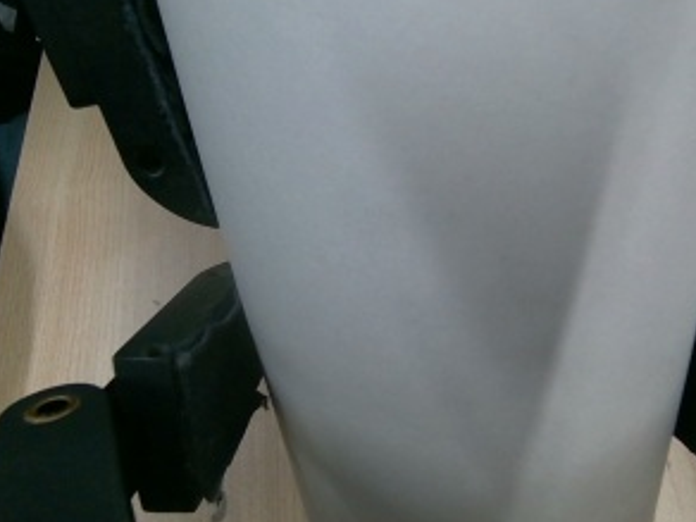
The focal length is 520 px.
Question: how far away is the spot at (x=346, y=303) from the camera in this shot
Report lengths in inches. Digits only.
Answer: 2

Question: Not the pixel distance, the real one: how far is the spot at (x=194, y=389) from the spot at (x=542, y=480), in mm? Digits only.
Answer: 46

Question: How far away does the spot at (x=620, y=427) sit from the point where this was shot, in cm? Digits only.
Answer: 6

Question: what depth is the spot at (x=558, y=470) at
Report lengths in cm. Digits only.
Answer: 6

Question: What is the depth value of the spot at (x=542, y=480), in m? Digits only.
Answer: 0.06

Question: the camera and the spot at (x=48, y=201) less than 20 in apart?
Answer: yes

